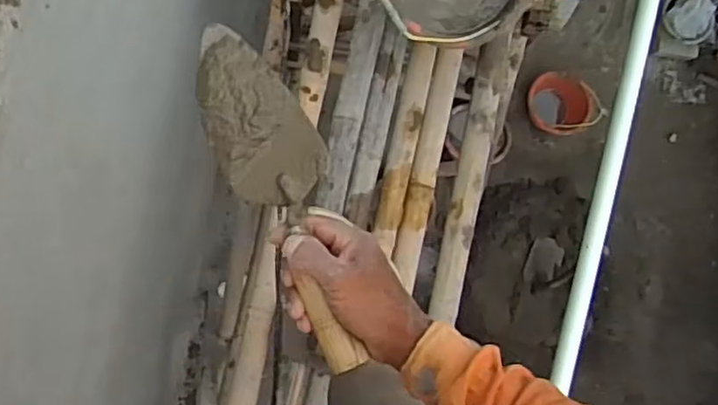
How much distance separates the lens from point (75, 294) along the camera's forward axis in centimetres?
129.7

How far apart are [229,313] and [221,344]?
0.096 metres

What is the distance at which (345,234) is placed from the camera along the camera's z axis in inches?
22.28

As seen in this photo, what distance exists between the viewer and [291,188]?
60.5 centimetres

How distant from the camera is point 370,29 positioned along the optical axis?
1372mm

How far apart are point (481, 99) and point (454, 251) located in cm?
33.0

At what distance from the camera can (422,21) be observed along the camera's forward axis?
1254mm

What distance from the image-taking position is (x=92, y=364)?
148.0cm

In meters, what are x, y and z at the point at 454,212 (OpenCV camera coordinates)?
(0.205, 0.021, 1.427)

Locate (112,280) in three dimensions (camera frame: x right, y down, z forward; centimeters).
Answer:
(-55.1, 17.5, 153.3)

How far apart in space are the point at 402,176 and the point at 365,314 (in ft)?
2.999

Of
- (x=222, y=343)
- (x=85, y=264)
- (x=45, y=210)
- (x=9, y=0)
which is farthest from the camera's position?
(x=222, y=343)

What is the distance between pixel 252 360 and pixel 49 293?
428 mm

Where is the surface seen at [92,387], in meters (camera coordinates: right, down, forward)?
(-0.580, 0.403, 1.498)

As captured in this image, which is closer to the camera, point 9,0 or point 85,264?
point 9,0

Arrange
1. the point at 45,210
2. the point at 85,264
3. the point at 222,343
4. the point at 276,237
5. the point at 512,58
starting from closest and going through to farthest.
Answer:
the point at 276,237 < the point at 45,210 < the point at 85,264 < the point at 512,58 < the point at 222,343

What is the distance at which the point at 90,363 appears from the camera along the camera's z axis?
57.34 inches

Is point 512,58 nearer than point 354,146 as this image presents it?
No

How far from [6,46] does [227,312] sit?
1.363 m

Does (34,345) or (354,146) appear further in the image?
(354,146)

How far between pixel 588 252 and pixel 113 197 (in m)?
0.928

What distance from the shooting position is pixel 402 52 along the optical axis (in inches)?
55.63

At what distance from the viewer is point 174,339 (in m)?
2.714
